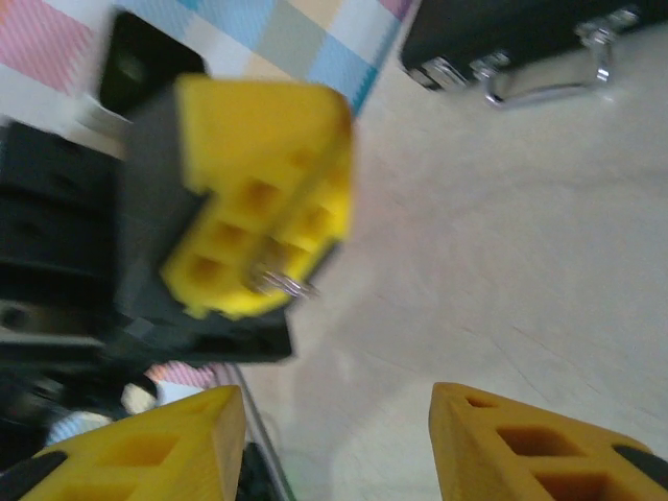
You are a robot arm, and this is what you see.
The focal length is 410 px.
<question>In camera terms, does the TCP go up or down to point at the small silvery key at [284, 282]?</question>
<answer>up</answer>
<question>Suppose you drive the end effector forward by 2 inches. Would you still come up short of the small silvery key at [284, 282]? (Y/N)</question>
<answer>N</answer>
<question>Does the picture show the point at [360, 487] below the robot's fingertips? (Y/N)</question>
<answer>Y</answer>
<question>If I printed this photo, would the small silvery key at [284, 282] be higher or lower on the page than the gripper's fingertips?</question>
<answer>higher</answer>
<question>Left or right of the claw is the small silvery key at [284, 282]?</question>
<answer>left</answer>
